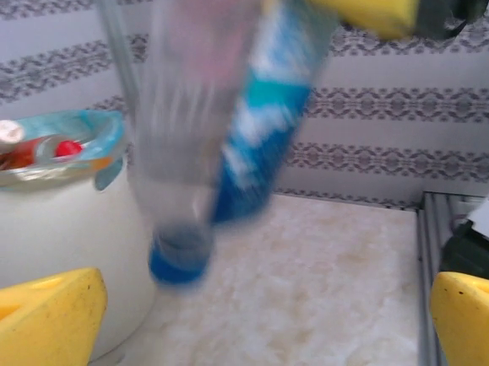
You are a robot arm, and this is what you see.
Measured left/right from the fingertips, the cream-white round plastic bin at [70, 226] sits 0.219 metres to the left.
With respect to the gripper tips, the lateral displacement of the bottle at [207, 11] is 0.016 metres to the left.
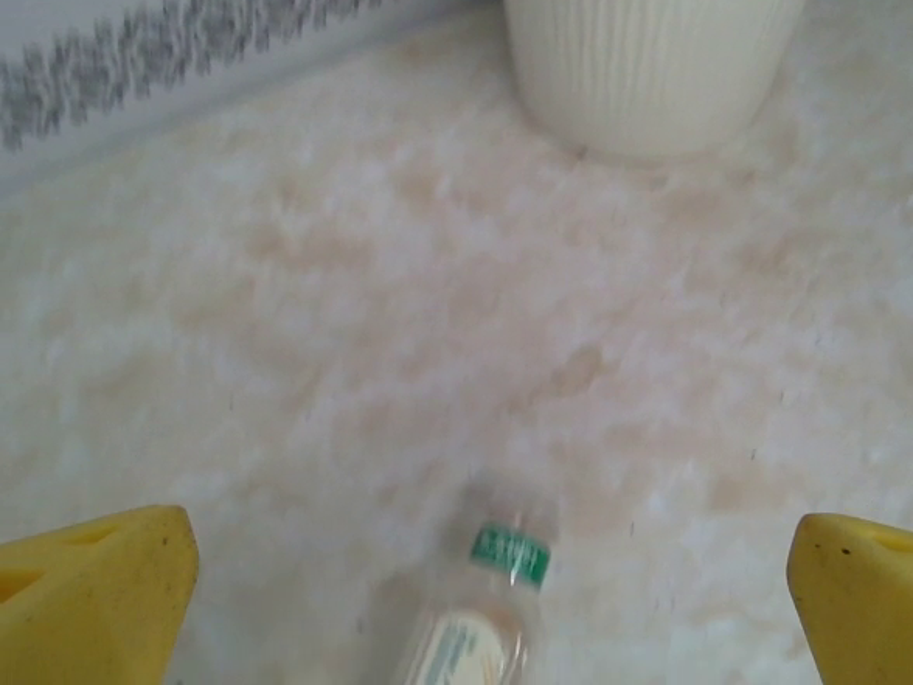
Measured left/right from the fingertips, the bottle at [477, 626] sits 0.006 metres to the left.
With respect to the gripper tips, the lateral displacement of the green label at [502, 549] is 0.006 metres to the right.
